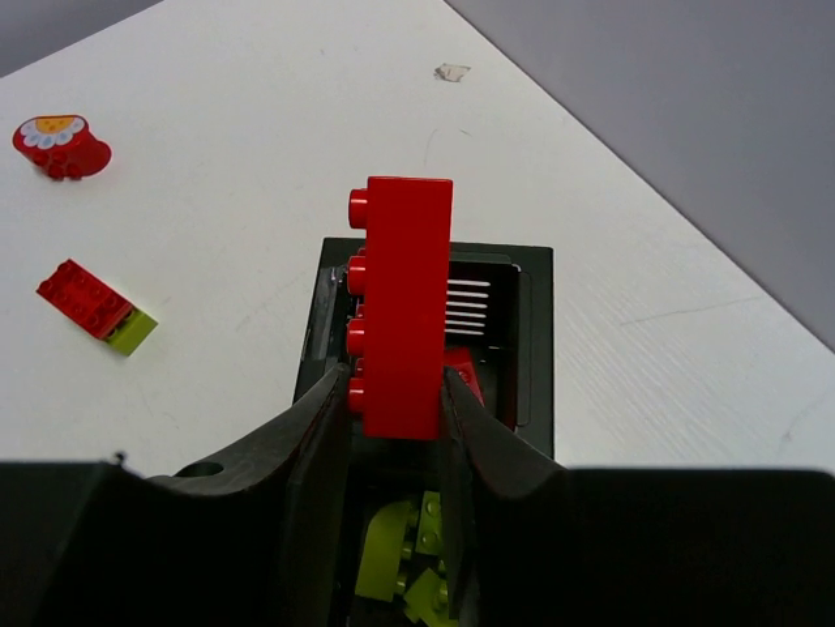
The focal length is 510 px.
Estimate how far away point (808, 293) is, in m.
0.330
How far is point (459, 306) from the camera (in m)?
0.273
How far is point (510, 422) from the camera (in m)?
0.217
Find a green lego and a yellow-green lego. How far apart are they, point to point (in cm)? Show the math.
Green lego: pixel (137, 325), depth ~ 35.8 cm
Yellow-green lego: pixel (427, 545), depth ~ 25.5 cm
Offset across the image ~ 23.0 cm
Depth offset = 35.8 - 25.5 = 10.3 cm
Straight-line distance = sqrt(offset across the image**2 + depth offset**2) = sqrt(23.0**2 + 10.3**2) = 25.2 cm
